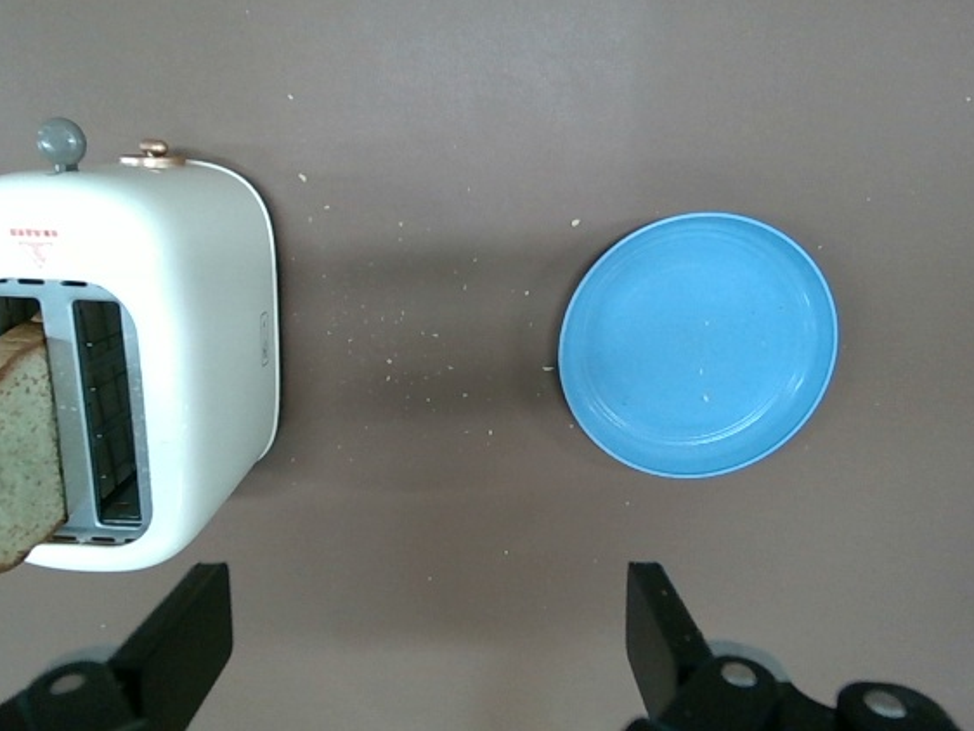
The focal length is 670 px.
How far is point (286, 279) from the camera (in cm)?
49.5
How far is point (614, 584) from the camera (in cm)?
55.8
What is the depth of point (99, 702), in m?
0.10
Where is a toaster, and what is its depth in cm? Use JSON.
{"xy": [142, 255], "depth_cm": 33.2}
